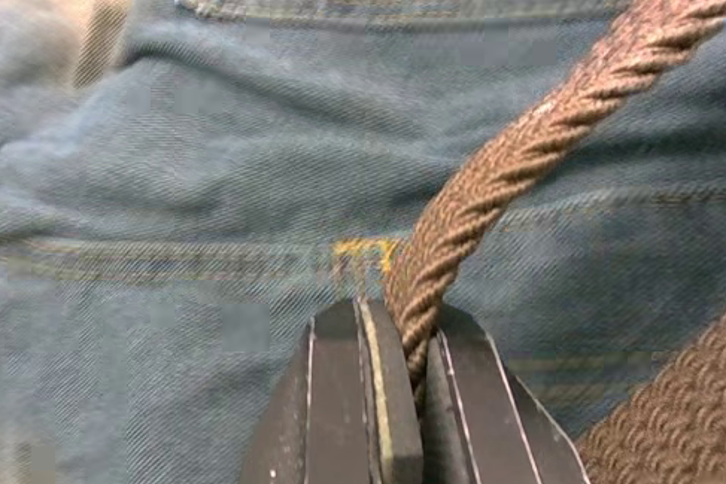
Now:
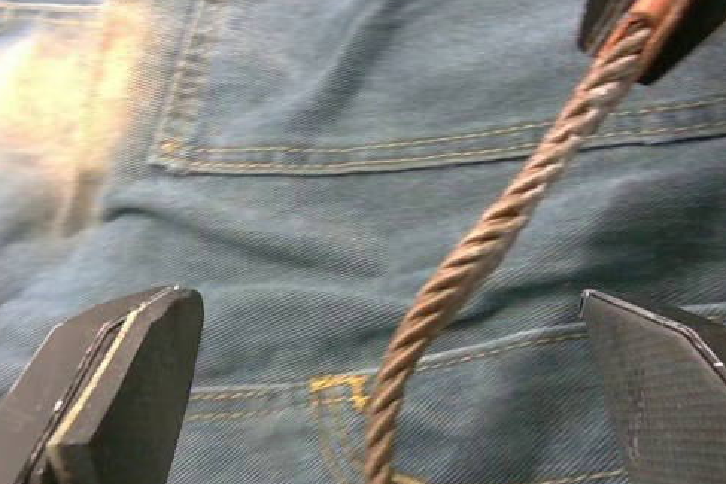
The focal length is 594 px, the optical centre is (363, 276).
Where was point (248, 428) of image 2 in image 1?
[262, 290]
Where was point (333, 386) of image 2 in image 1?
[360, 249]
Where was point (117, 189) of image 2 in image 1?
[139, 29]
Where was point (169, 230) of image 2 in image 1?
[192, 75]
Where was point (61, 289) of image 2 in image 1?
[70, 131]
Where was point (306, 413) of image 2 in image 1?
[327, 277]
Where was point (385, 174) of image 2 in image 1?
[438, 31]
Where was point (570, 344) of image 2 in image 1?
[640, 213]
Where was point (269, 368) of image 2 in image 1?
[290, 228]
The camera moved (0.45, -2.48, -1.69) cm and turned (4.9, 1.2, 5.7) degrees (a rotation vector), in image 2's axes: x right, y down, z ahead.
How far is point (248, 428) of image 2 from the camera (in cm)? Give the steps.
Match in image 1: (262, 290)
Lens distortion: small
Corrected for the turn = (262, 290) rotated by (-4.9, -1.2, -5.7) degrees = (253, 352)
Shift in y = 352 - 428 = -76 px
Pixels from centre = 352 - 276 = 76 px
Depth = (focal length * move down - pixels from centre * move ahead) / shift = (594 * (-2.48) - 76 * (-1.69)) / (-76) = (-1473.12 - (-128.44)) / (-76) = -1344.68 / (-76) = 17.7 cm
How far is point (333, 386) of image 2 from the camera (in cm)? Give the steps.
Match in image 1: (360, 249)
Lens distortion: small
Corrected for the turn = (360, 249) rotated by (-4.9, -1.2, -5.7) degrees = (347, 301)
Shift in y = 301 - 386 = -85 px
Pixels from centre = 301 - 276 = 25 px
Depth = (focal length * move down - pixels from centre * move ahead) / shift = (594 * (-2.48) - 25 * (-1.69)) / (-85) = (-1473.12 - (-42.25)) / (-85) = -1430.87 / (-85) = 16.8 cm
